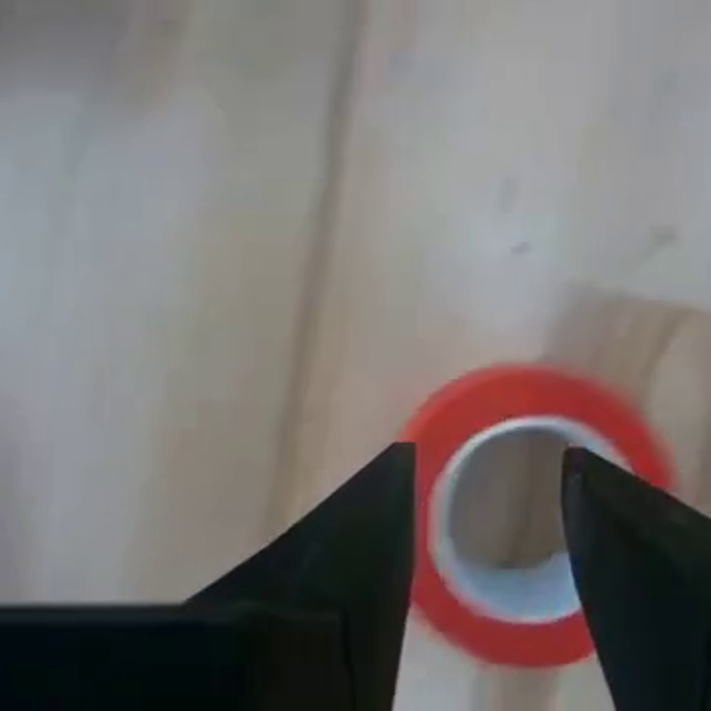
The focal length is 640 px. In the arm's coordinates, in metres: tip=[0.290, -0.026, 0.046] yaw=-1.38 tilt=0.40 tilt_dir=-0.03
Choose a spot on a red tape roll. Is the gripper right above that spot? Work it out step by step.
Red tape roll: pixel (526, 518)
Spot straight below the gripper: (475, 460)
Offset right in the picture ~ 0.016 m
Offset up in the picture ~ -0.016 m
Picture right, in the arm's axes = (cos(yaw), sin(yaw)) = (cos(-1.38), sin(-1.38)) = (0.190, -0.982)
Picture up, in the arm's axes = (-sin(yaw), cos(yaw)) = (0.982, 0.190)
Move = offset right * picture right + offset up * picture up = 0.016 * (0.190, -0.982) + (-0.016) * (0.982, 0.190) = (-0.013, -0.019) m
Target = tip + move = (0.290, -0.026) + (-0.013, -0.019) = (0.277, -0.045) m
Distance to move = sqrt((-0.013)**2 + (-0.019)**2) = 0.023 m
Lined up (within 0.02 m)? 0.023 >= 0.02, so no
